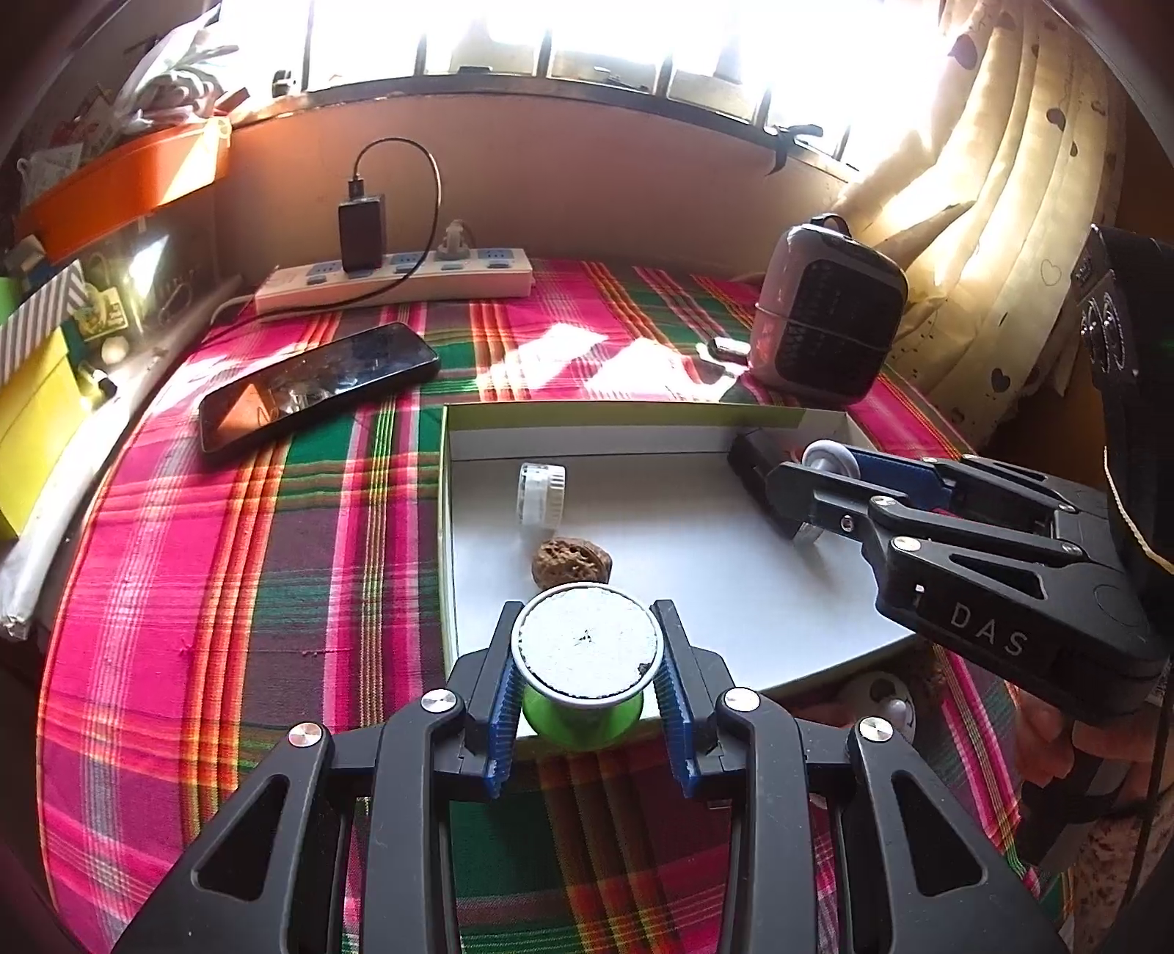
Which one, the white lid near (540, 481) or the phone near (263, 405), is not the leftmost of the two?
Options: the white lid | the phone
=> the white lid
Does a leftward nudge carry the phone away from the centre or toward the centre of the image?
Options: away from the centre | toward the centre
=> away from the centre
